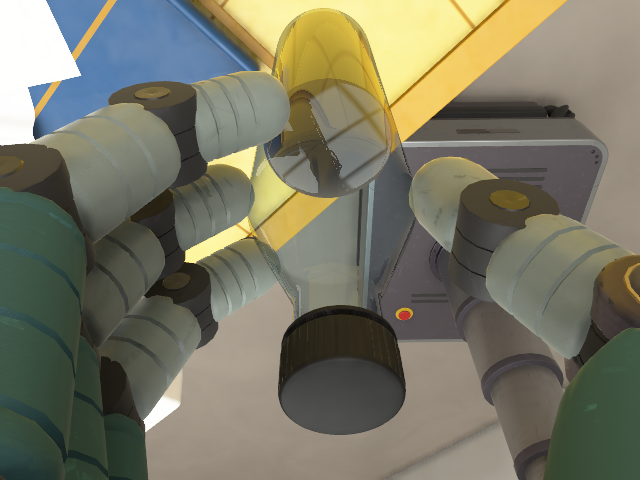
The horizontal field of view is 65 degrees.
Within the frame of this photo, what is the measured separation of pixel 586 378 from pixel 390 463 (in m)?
2.473

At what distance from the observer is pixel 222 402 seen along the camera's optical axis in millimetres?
2068

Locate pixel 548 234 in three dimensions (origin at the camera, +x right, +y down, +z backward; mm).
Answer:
(67, -2, -147)

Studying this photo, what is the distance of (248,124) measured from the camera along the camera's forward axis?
0.534ft

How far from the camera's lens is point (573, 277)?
0.136 meters

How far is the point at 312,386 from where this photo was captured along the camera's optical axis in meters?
0.129

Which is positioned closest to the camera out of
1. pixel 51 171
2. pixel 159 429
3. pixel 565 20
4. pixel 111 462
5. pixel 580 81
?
pixel 51 171

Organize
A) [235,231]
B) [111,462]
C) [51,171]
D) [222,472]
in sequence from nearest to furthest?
[51,171], [111,462], [235,231], [222,472]

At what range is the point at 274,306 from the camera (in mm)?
1753

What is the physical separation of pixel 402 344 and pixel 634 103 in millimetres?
1065

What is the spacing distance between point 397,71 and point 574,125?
79.2cm

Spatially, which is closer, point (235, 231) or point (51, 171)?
point (51, 171)

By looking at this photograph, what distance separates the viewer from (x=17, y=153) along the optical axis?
11.6 cm

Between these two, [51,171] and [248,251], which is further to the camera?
[248,251]

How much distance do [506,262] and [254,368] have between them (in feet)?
6.187

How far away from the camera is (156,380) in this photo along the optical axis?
167 mm

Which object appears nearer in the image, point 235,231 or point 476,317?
point 235,231

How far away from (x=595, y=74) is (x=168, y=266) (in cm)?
141.3

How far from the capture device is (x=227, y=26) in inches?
19.96

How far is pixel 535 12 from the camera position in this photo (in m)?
0.500

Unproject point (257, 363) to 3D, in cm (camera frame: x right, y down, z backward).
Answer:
(-24.0, 47.4, -192.8)

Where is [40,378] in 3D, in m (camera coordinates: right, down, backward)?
(-0.040, 0.020, -0.072)

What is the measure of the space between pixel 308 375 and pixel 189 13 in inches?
17.43
